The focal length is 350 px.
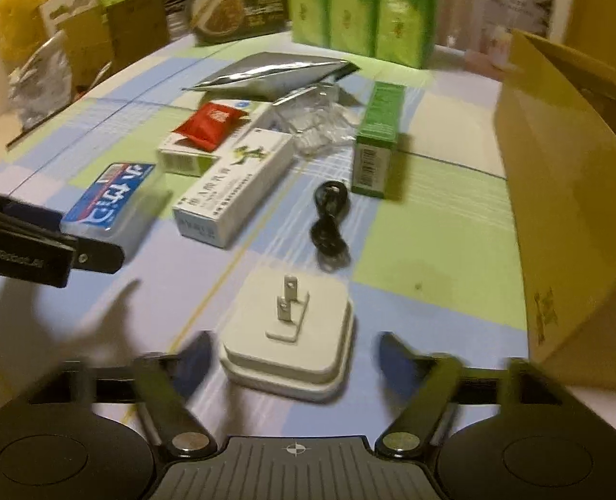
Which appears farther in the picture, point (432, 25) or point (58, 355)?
point (432, 25)

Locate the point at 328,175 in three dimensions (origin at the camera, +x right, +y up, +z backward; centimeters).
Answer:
(1.7, 6.3, -30.4)

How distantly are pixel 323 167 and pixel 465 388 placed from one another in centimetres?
25.7

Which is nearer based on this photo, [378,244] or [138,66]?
[378,244]

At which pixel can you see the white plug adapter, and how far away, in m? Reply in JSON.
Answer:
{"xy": [291, 332], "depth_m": 0.159}

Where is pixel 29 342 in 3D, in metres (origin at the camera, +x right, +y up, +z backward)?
(-0.187, -0.063, -0.184)

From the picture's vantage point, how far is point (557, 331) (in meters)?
0.156

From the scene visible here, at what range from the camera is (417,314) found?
210 mm

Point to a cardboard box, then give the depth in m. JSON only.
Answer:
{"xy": [585, 188], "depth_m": 0.150}

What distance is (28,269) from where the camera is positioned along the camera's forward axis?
0.123 meters

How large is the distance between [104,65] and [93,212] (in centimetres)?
113.3

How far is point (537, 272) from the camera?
203mm

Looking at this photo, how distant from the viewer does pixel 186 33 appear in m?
1.320

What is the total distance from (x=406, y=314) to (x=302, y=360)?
3.33 inches

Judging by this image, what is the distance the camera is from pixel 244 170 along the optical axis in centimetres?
26.3

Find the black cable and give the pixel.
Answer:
[330,221]

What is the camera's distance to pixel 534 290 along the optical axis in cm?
20.2

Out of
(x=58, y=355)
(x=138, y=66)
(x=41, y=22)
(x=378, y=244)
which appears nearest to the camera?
(x=58, y=355)

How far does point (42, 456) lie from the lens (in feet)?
0.136

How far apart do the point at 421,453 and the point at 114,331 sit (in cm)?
19.9
